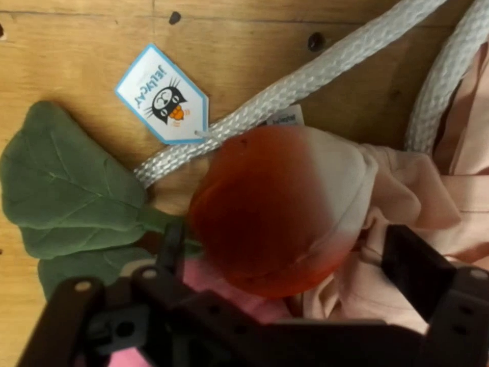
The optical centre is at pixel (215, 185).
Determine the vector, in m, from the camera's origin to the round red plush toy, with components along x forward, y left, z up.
(0.143, -0.024, -0.009)
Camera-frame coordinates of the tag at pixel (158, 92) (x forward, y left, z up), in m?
(0.192, 0.029, 0.048)
